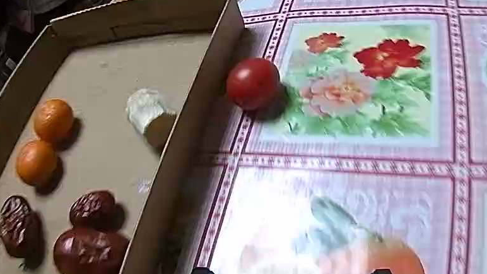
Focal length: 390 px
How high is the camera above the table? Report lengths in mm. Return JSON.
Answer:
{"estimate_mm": 170}
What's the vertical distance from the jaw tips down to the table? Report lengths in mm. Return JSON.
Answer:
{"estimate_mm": 44}
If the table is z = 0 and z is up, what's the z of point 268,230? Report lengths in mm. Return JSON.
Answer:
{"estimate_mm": 0}
